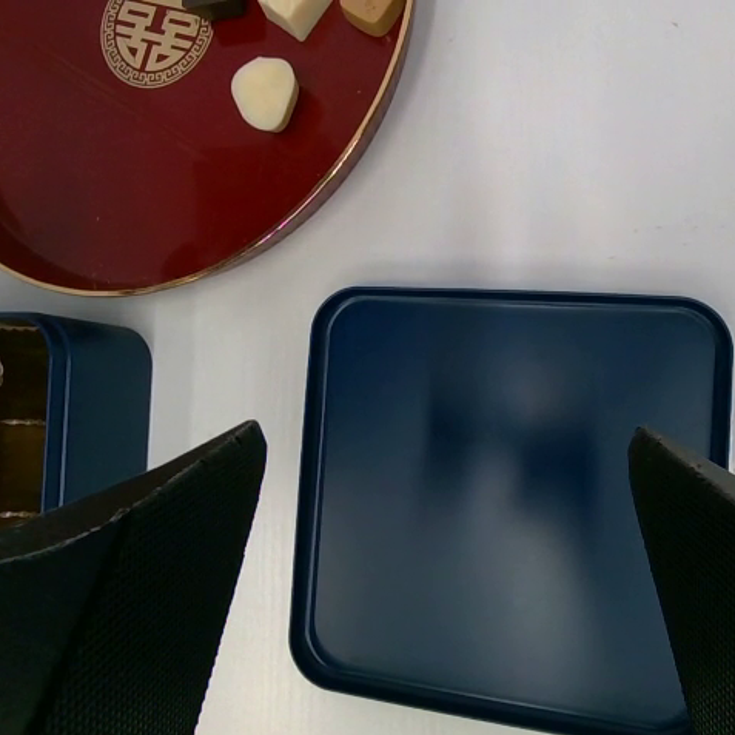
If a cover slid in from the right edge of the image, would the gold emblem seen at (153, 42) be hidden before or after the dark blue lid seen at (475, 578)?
after

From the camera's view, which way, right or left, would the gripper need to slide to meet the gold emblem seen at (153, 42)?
left

